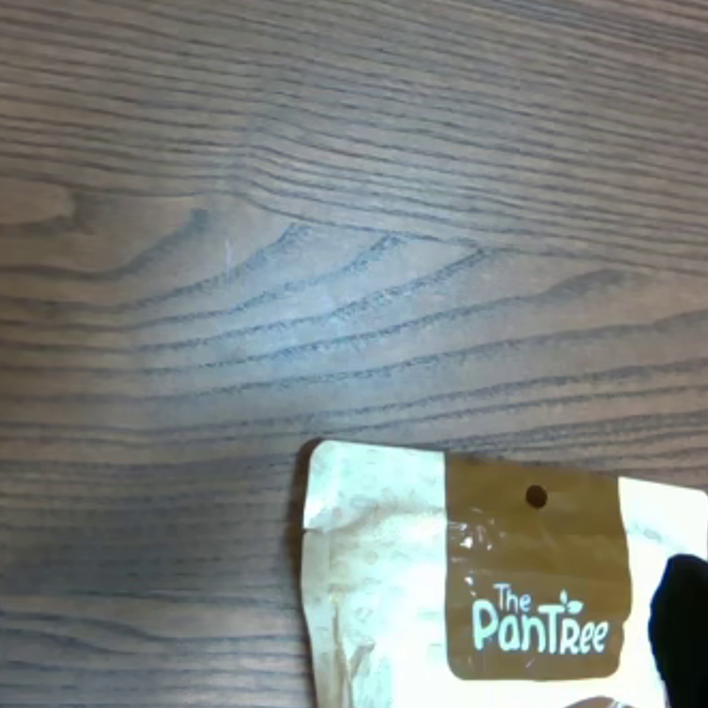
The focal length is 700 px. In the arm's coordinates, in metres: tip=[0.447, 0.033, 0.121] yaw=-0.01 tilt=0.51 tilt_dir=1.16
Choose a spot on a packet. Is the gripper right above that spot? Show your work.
Packet: at (482, 563)
Going straight down, the gripper lands at: (228, 448)
Offset right in the picture ≈ 0.076 m
Offset up in the picture ≈ -0.034 m
Picture right, in the arm's axes = (cos(yaw), sin(yaw)) = (cos(-0.01), sin(-0.01)) = (1.000, -0.010)
Picture up, in the arm's axes = (-sin(yaw), cos(yaw)) = (0.010, 1.000)
Move = offset right · picture right + offset up · picture up = 0.076 · (1.000, -0.010) + (-0.034) · (0.010, 1.000) = (0.076, -0.035) m
Target = tip + move = (0.447, 0.033) + (0.076, -0.035) = (0.523, -0.002) m
Length of the move = √(0.076² + (-0.035)²) = 0.084 m
Lined up (within 0.02 m)? 0.084 ≥ 0.02, so no
